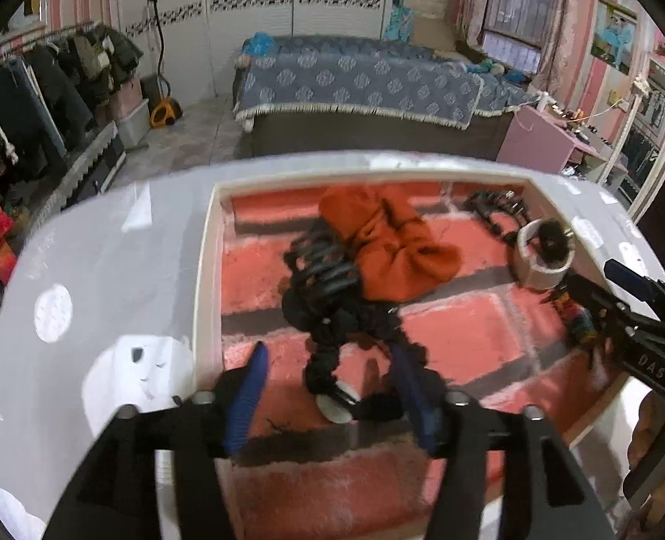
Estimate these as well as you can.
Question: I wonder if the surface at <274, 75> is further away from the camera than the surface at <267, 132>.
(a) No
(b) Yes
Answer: a

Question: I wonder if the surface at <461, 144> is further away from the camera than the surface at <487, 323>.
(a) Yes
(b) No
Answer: a

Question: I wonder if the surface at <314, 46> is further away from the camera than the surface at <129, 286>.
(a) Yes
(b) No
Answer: a

